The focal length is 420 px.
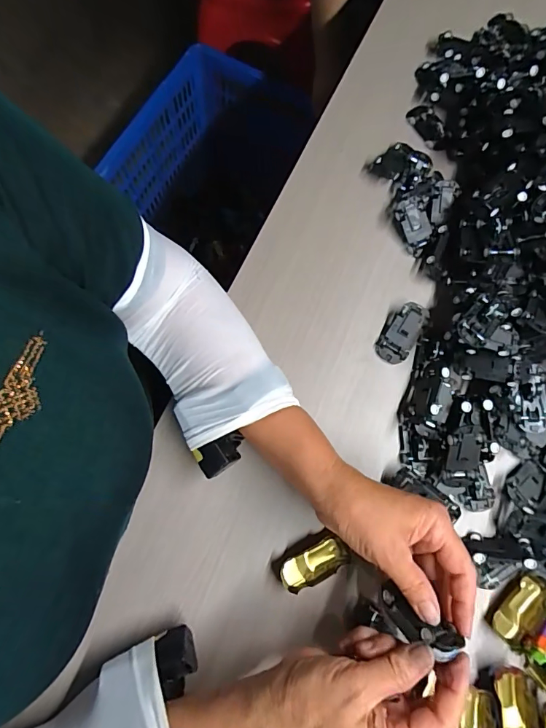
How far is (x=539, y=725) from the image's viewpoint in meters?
0.351

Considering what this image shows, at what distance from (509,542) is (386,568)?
16.1cm

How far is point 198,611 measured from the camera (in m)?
0.365

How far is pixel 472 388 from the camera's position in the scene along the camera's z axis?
0.400 metres

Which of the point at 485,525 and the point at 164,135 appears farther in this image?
the point at 164,135

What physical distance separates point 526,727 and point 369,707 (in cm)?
19.2

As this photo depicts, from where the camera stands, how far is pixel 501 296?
1.350 ft

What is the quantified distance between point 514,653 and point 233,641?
0.821ft

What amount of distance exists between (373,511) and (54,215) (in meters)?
0.281

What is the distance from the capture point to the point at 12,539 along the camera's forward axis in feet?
0.699

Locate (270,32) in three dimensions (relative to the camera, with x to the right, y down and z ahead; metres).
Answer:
(-0.008, -0.874, 1.089)

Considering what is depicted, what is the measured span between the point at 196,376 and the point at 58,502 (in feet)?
0.512

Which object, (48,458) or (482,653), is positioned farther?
(482,653)

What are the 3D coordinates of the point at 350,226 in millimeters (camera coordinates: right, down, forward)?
(90, -160, 483)

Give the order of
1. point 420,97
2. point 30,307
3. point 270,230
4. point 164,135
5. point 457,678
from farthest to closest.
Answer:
point 164,135
point 420,97
point 270,230
point 457,678
point 30,307

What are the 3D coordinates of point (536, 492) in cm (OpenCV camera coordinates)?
(24.9, 12.2, 39.9)

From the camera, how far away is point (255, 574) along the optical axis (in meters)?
0.380

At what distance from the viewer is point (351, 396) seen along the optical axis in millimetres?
422

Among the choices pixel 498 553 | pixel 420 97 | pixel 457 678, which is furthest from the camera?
pixel 420 97

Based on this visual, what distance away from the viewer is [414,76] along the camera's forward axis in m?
0.548

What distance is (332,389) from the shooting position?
0.427 m

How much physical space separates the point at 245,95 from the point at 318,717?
1.233 meters

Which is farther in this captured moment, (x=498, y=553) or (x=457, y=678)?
(x=498, y=553)
